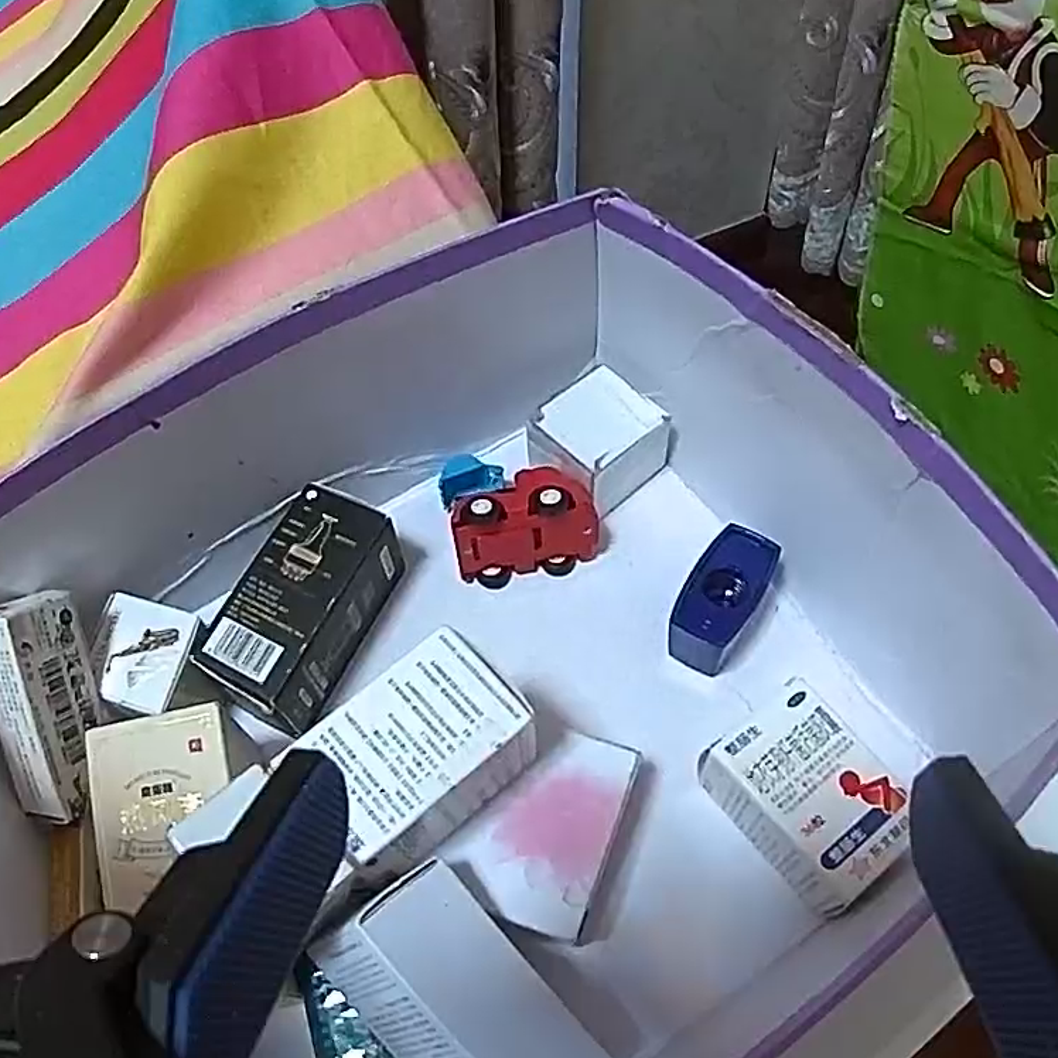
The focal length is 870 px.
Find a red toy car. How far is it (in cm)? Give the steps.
Location: (526, 521)
Edges: (453, 541), (596, 510)
Apparent size = sqrt((596 - 453)^2 + (541 - 510)^2) = 146 px
Physical size ≈ 5.4 cm
Distance = focal length * physical size / apparent size = 870 * 5.4 / 146 = 32.2 cm
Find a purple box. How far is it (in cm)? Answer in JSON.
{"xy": [986, 549], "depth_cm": 24.0}
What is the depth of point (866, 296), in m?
0.596
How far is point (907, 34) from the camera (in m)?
0.445
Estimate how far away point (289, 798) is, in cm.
9.8
